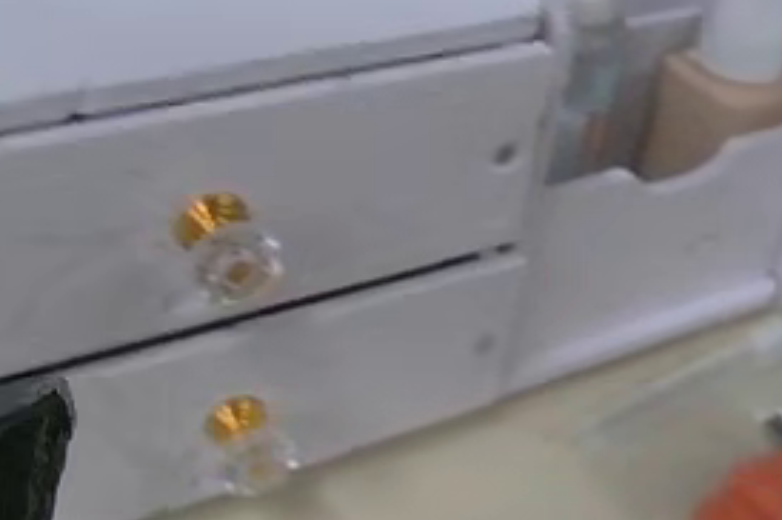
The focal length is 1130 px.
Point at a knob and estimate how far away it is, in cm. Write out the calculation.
Location: (221, 232)
Endpoints: (194, 263), (263, 228)
Span in pixels = √((263 - 194)² + (263 - 228)²) = 77 px
Real span ≈ 1.5 cm
Distance = focal length × real span / span in pixels = 1130 × 1.5 / 77 = 22.0 cm
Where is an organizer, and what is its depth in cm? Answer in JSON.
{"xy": [112, 95], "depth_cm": 19.2}
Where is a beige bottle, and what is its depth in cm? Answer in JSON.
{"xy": [734, 87], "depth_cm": 30.3}
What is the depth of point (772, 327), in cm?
34.3
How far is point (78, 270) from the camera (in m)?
0.207
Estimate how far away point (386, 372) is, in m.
0.266
